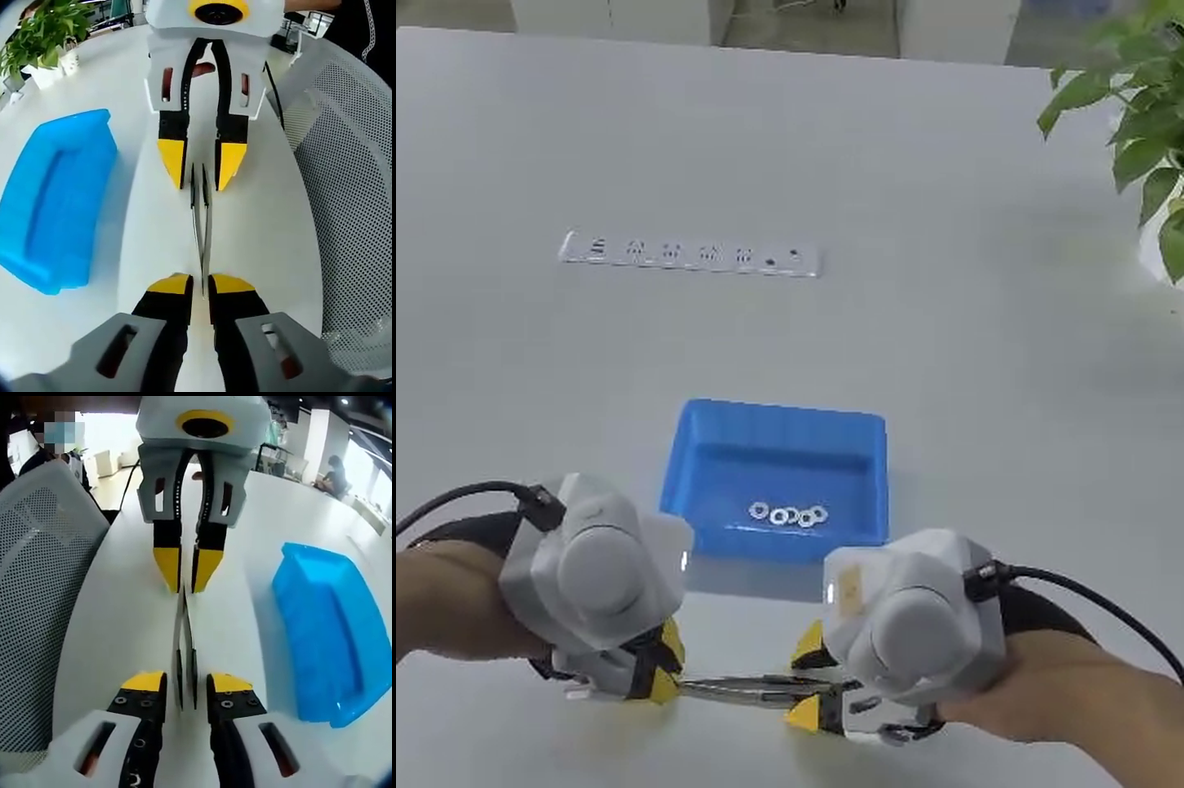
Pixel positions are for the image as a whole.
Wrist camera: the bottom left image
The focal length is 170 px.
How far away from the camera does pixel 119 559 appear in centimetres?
19.7

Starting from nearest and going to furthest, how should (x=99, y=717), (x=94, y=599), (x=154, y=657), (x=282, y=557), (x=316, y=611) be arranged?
(x=99, y=717) → (x=316, y=611) → (x=154, y=657) → (x=94, y=599) → (x=282, y=557)

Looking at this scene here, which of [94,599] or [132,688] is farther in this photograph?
[94,599]

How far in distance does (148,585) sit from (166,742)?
14.7cm

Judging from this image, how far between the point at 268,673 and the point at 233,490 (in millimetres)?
149

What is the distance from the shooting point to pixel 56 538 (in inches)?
6.34

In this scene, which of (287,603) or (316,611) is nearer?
(316,611)

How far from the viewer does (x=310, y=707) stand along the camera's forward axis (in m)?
0.09

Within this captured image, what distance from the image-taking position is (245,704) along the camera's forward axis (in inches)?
2.60

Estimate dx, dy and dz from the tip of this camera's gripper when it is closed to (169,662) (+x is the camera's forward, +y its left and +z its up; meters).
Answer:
(0.005, 0.020, 0.009)

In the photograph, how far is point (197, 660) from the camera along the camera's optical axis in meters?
0.13

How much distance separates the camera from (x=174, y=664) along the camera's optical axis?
0.421 ft

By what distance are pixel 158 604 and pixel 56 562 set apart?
0.480 feet

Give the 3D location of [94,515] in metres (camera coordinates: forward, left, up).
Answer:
(0.216, 0.156, 0.120)

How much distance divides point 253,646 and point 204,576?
0.07 meters

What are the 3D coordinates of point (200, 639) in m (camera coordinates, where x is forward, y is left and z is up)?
(0.143, -0.004, -0.040)

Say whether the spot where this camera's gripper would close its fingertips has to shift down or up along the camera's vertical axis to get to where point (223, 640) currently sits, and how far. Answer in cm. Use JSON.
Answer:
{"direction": "up", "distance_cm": 2.3}

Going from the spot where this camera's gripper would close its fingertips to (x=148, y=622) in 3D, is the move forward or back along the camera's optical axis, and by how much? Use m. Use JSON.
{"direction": "forward", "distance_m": 0.025}

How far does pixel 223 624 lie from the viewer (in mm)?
153

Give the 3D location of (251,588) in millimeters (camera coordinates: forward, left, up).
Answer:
(181, -60, 4)

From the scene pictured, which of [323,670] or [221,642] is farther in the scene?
[221,642]

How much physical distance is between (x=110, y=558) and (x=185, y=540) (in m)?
0.10

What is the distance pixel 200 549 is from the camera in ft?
0.44

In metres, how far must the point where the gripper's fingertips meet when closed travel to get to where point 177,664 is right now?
0.02

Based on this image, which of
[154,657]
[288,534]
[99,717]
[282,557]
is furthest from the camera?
[288,534]

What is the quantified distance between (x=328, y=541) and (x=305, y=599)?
27.0 cm

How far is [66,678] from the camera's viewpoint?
10.6 centimetres
